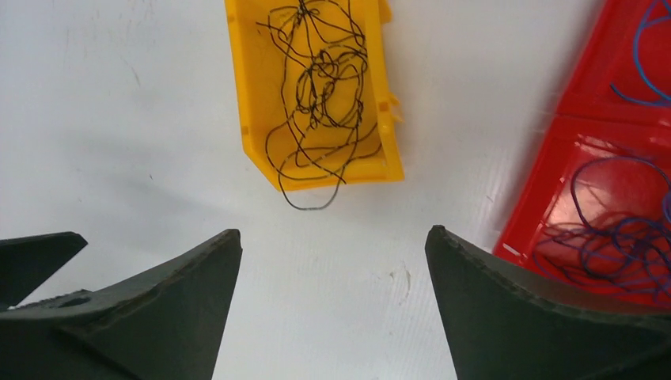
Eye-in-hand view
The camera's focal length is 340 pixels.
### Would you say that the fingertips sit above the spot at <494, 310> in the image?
Yes.

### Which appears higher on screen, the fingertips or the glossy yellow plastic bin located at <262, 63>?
The glossy yellow plastic bin located at <262, 63> is higher in the image.

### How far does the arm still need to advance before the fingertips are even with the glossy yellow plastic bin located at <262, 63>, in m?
I'd say 0.208 m.

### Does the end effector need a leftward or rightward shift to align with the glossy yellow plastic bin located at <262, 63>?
Left, as far as I can tell.

